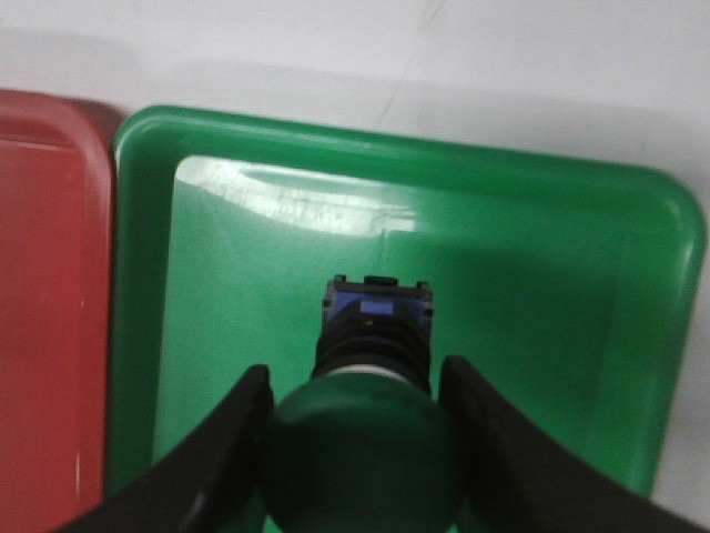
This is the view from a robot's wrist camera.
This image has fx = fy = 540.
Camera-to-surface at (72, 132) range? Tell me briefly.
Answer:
Roughly 244 mm.
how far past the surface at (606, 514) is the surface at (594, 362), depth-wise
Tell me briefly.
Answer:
Something like 192 mm.
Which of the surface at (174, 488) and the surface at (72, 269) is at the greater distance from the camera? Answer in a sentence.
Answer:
It would be the surface at (72, 269).
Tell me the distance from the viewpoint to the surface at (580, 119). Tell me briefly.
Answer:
Close to 238 mm.
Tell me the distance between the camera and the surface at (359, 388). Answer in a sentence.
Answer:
I'd estimate 91 mm.
